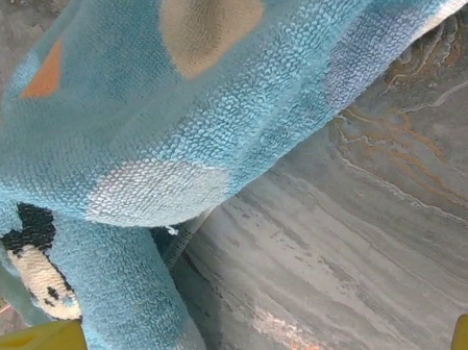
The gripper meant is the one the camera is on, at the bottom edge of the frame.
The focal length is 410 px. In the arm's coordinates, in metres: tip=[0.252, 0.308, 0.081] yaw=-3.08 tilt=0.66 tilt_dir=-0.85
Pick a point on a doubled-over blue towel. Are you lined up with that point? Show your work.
Doubled-over blue towel: pixel (202, 50)
Spot straight below the gripper: (342, 288)
Error right in the image ≈ -0.032 m
Error up in the image ≈ 0.082 m
Image right, in the arm's axes = (cos(yaw), sin(yaw)) = (cos(-3.08), sin(-3.08)) = (-0.998, -0.062)
Image up, in the arm's axes = (-sin(yaw), cos(yaw)) = (0.062, -0.998)
Move = error right × image right + error up × image up = -0.032 × (-0.998, -0.062) + 0.082 × (0.062, -0.998) = (0.037, -0.080) m
New position = tip + move = (0.252, 0.308) + (0.037, -0.080) = (0.289, 0.228) m
Length of the move = √(0.037² + (-0.080)²) = 0.088 m
Lined up (within 0.02 m)? 0.088 ≥ 0.02, so no
